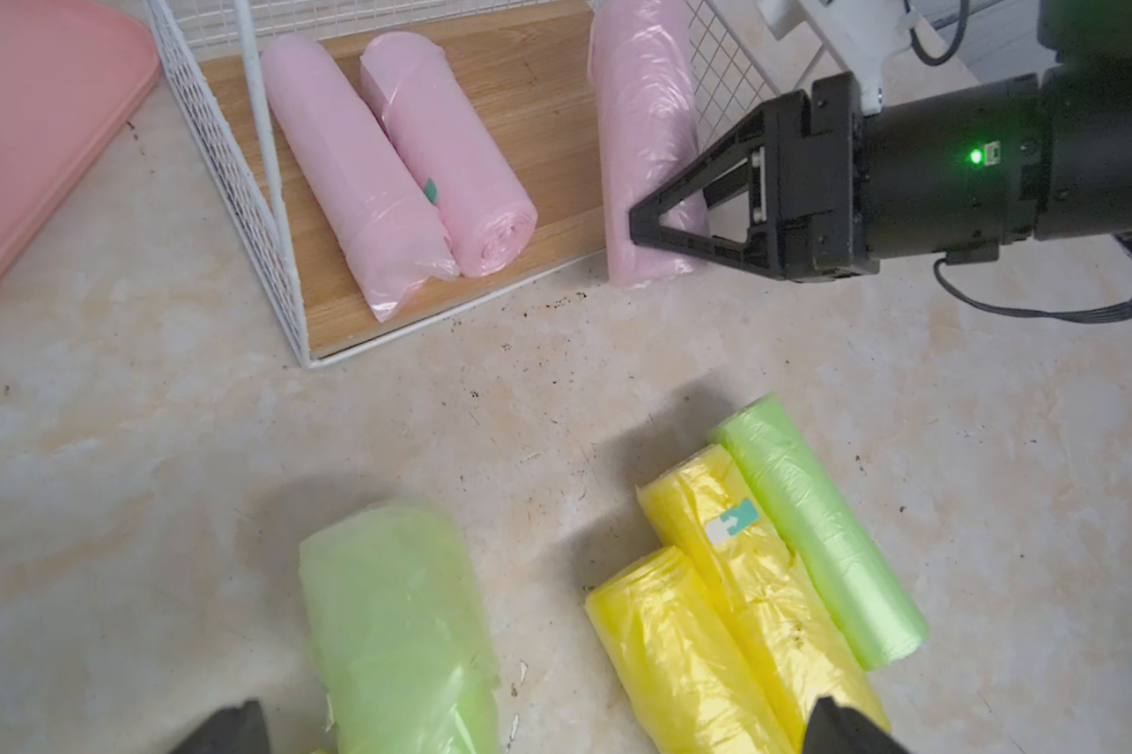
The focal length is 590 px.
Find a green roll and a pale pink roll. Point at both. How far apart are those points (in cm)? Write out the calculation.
Green roll: pixel (865, 598), depth: about 27.2 cm
Pale pink roll: pixel (460, 169), depth: about 29.4 cm
Offset in the image plane: about 26.8 cm
Depth offset = 29.4 - 27.2 = 2.2 cm
Distance = sqrt(offset in the image plane^2 + depth offset^2) = sqrt(26.8^2 + 2.2^2) = 26.9 cm
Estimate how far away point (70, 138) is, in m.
0.306
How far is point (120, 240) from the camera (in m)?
0.296
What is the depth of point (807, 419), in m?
0.359
